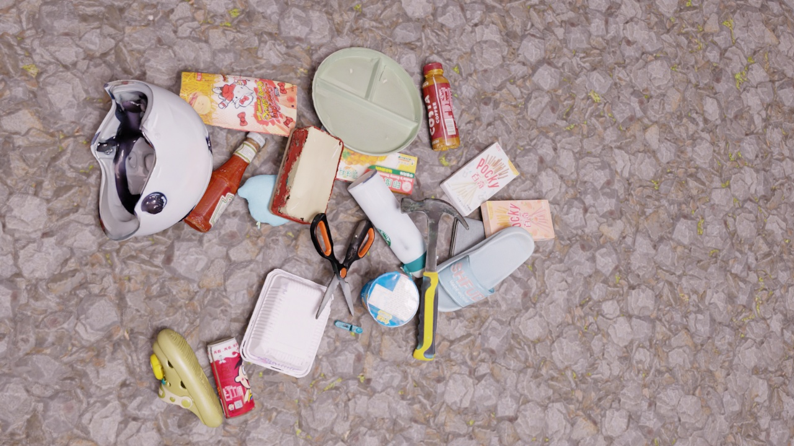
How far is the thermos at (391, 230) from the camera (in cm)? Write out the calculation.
Edges: (359, 177), (423, 268)
True size across the line of sight ≈ 21.5 cm
Size in the image = √((423 - 359)² + (268 - 177)²) = 111 px
Focal length ≈ 570 px
Depth = focal length × true size / size in the image = 570 × 21.5 / 111 = 110.4 cm
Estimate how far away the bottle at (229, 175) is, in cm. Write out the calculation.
Edges: (255, 132), (195, 230)
True size across the line of sight ≈ 20.6 cm
Size in the image = √((255 - 195)² + (230 - 132)²) = 115 px
Depth = focal length × true size / size in the image = 570 × 20.6 / 115 = 102.1 cm
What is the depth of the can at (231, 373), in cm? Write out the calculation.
Edges: (220, 340), (240, 415)
True size across the line of sight ≈ 13.6 cm
Size in the image = √((240 - 220)² + (415 - 340)²) = 78 px
Depth = focal length × true size / size in the image = 570 × 13.6 / 78 = 99.4 cm
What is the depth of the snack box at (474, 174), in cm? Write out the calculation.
Edges: (451, 201), (508, 157)
True size across the line of sight ≈ 15.1 cm
Size in the image = √((508 - 451)² + (201 - 157)²) = 72 px
Depth = focal length × true size / size in the image = 570 × 15.1 / 72 = 119.5 cm
